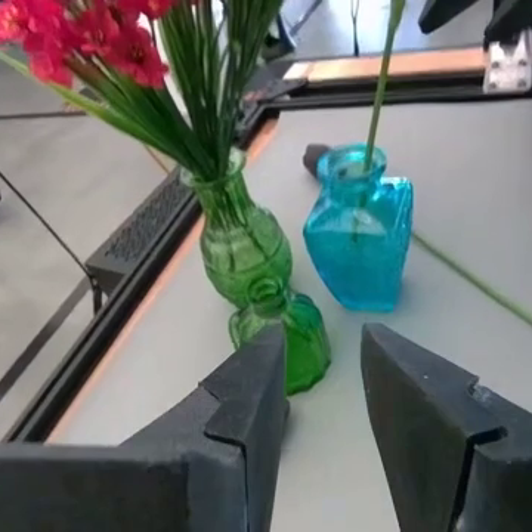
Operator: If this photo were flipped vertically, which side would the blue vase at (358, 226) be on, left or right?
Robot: right
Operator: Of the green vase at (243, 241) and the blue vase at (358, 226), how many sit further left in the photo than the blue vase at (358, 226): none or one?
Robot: one
